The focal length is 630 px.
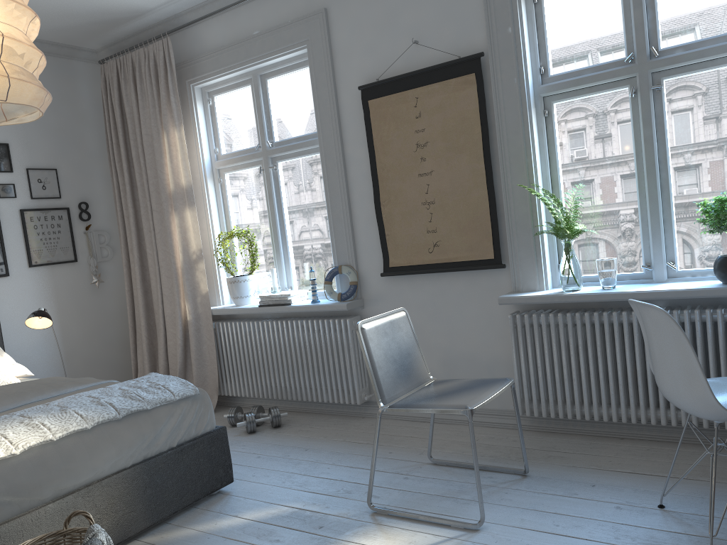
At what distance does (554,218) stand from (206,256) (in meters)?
2.62

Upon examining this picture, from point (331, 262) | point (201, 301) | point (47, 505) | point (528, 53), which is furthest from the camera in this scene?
point (201, 301)

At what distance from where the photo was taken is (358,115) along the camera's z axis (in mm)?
3794

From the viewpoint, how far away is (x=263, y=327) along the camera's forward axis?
14.1 ft

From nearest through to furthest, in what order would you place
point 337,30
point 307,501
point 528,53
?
point 307,501
point 528,53
point 337,30

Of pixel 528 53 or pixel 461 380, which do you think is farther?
pixel 528 53

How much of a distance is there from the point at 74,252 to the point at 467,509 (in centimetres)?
361

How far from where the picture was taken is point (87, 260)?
4.87 m

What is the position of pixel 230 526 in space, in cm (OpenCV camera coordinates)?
(-56, 103, 266)

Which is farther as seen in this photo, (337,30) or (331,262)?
(331,262)

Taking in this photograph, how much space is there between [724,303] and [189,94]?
364cm

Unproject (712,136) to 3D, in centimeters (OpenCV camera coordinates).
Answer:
(161, -68, 290)

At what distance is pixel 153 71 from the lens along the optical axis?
4.40 meters

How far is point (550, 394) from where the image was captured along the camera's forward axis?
3214 mm

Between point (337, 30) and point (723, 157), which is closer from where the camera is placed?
point (723, 157)

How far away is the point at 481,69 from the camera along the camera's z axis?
3286 millimetres

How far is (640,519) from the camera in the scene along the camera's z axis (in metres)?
2.31

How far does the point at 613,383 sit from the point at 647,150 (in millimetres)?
1132

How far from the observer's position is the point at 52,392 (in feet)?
10.2

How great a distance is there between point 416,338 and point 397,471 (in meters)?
0.66

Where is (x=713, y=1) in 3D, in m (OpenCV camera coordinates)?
(1.57, -1.27, 2.82)

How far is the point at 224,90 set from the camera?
450cm

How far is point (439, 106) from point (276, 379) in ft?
6.80
